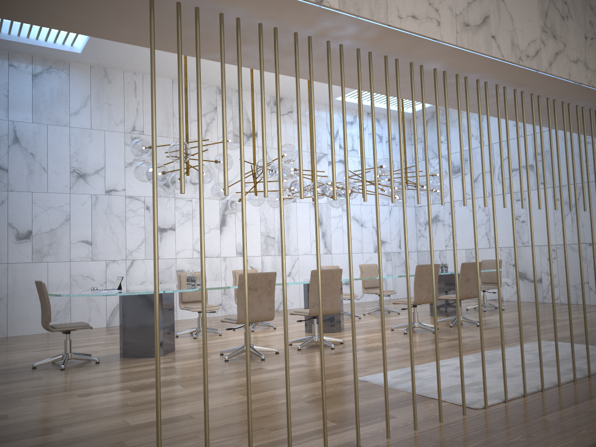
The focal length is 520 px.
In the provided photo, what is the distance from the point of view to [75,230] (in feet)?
31.2

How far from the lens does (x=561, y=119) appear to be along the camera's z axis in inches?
214

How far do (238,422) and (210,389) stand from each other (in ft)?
3.39

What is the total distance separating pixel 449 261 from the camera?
44.2 ft

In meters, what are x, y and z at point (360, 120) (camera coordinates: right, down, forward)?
(0.40, -0.65, 3.27)

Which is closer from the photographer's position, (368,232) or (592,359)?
(592,359)

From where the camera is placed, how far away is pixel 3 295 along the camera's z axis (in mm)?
8792

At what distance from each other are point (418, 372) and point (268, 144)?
8045 mm

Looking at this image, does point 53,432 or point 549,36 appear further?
point 549,36

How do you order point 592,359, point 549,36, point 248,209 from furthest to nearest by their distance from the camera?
1. point 248,209
2. point 592,359
3. point 549,36

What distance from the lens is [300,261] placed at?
1221 cm

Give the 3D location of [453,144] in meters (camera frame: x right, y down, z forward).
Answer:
(4.03, -2.05, 13.41)

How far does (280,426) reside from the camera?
11.5 feet

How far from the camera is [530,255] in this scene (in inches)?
456

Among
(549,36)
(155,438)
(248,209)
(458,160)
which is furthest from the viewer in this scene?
(458,160)

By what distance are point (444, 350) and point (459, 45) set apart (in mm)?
3820

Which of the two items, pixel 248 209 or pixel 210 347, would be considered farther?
pixel 248 209

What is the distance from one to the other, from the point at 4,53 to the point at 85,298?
15.0 ft

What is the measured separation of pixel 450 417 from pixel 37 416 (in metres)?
3.07

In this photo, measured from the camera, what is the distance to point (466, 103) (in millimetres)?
3880

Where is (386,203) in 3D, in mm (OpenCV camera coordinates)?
(2392, -541, 13910)

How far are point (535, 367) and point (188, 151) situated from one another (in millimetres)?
4526

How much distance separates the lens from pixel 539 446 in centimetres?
295
